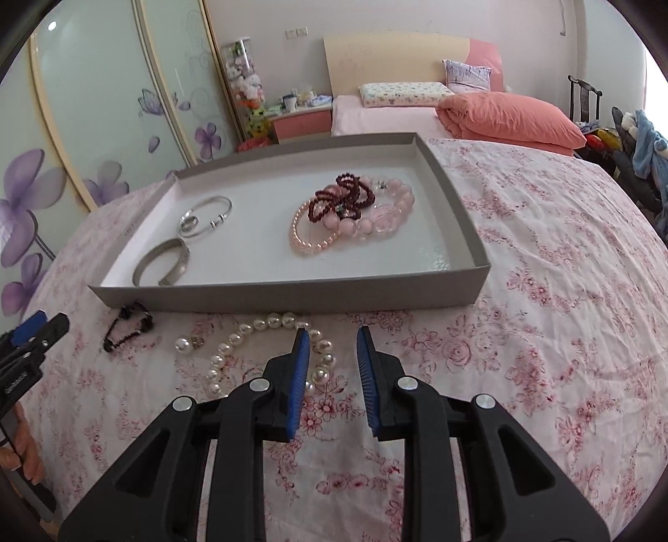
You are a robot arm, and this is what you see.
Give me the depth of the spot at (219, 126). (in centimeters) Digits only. 166.3
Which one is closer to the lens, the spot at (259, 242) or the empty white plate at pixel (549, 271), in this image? empty white plate not visible
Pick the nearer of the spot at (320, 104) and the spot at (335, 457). spot at (335, 457)
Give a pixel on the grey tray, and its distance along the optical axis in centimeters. (292, 293), 13.5 cm
